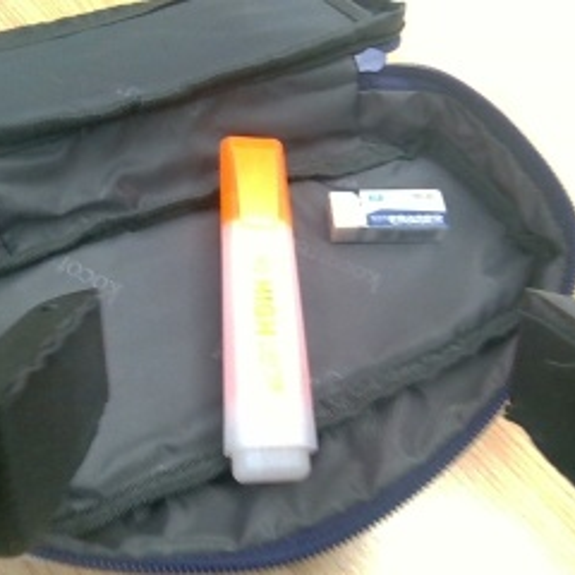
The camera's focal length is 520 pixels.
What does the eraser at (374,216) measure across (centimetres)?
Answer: Somewhere near 1.9 centimeters.
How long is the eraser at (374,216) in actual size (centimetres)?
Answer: Approximately 4.3 centimeters.
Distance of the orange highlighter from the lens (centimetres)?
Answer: 14.5 centimeters or so.
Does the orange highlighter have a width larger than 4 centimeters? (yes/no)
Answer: no
